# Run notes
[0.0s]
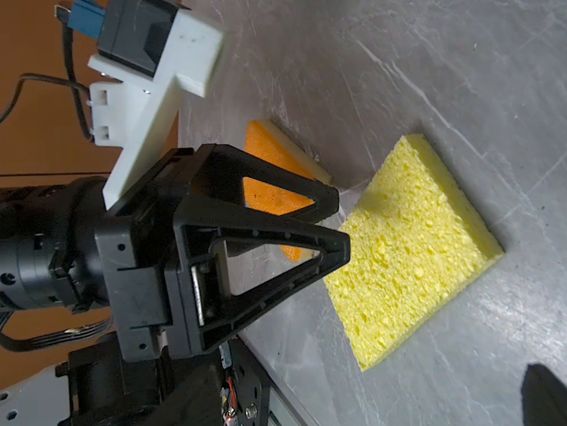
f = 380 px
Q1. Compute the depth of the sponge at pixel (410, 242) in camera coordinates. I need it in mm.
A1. 200 millimetres

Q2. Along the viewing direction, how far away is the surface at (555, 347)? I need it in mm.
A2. 150 millimetres

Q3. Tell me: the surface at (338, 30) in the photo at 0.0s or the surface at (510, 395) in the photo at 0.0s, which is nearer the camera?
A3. the surface at (510, 395) in the photo at 0.0s

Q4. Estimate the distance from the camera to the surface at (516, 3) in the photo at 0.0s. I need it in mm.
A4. 147 millimetres

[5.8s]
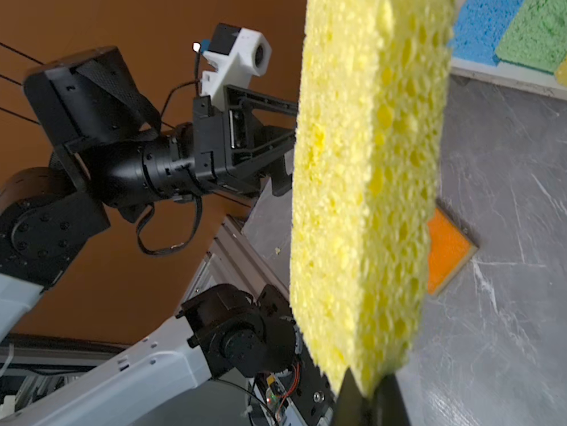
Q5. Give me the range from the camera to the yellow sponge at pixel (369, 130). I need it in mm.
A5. 72 millimetres

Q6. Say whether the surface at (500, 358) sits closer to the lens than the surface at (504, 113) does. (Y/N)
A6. Y

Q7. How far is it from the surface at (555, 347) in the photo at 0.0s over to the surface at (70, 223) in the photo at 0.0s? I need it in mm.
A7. 221 millimetres

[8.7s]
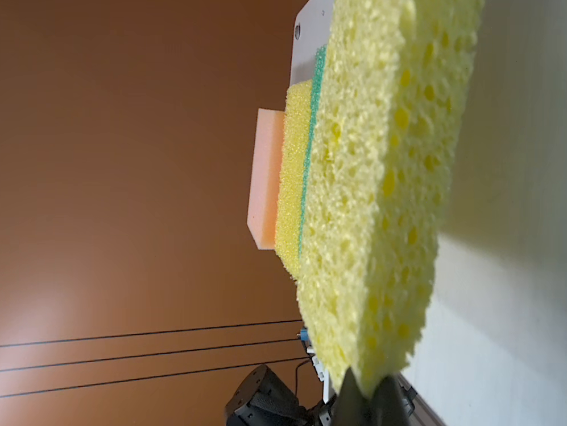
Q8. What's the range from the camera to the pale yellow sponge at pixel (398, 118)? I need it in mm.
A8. 74 millimetres

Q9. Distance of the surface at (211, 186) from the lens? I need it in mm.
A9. 728 millimetres

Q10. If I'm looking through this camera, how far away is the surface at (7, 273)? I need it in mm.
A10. 696 millimetres

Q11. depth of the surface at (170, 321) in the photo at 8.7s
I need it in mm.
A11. 755 millimetres

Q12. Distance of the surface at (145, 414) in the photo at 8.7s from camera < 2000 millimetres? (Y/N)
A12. Y

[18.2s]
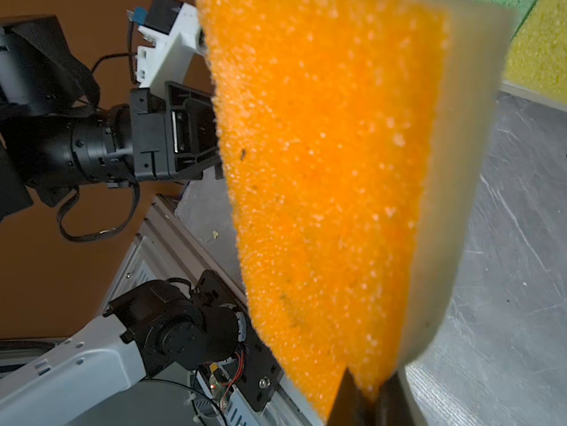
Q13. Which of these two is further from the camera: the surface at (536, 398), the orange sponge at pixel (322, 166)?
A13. the surface at (536, 398)

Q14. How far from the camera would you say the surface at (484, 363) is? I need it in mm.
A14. 339 millimetres

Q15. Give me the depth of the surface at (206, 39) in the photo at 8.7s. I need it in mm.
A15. 683 millimetres

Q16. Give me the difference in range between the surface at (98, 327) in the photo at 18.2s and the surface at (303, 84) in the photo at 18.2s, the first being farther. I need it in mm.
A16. 386 millimetres

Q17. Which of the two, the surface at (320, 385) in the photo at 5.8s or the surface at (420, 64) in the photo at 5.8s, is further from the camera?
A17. the surface at (320, 385) in the photo at 5.8s

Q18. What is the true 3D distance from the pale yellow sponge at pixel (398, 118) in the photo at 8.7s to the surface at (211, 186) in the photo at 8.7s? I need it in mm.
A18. 669 millimetres

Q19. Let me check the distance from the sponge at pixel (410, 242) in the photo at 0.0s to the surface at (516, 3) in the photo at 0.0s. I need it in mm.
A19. 122 millimetres

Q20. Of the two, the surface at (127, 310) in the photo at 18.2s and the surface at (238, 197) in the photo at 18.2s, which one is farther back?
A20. the surface at (127, 310) in the photo at 18.2s

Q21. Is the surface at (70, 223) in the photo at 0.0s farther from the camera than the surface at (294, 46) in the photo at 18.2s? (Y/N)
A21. Y

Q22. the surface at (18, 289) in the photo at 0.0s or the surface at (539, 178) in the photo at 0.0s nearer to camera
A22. the surface at (539, 178) in the photo at 0.0s

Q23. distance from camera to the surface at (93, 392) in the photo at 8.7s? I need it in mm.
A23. 751 millimetres

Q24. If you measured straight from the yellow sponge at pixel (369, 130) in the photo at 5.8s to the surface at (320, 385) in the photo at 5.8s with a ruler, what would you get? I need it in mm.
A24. 469 millimetres

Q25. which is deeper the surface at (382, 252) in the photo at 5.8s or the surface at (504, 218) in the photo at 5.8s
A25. the surface at (504, 218) in the photo at 5.8s

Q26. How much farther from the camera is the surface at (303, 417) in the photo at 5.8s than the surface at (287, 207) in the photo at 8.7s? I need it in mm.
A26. 228 millimetres

